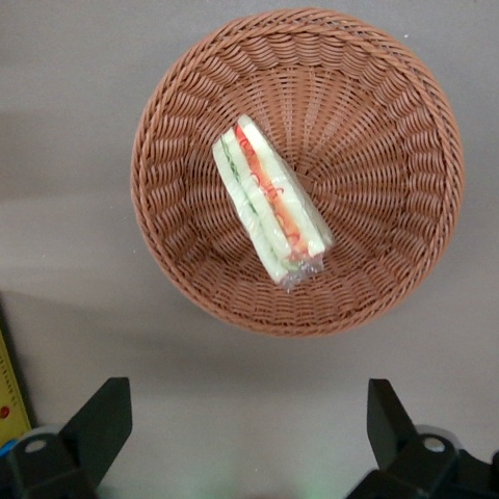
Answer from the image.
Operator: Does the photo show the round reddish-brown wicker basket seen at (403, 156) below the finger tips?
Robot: no
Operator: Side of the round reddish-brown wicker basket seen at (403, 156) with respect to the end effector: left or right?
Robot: right
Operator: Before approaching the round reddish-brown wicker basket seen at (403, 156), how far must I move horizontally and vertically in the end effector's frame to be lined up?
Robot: 12.8 centimeters to the right; 10.8 centimeters up
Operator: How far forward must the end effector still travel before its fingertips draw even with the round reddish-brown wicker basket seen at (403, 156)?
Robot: 23.7 centimeters
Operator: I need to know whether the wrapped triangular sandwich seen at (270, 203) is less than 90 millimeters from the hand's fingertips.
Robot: no
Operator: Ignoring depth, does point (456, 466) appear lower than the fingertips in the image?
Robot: yes
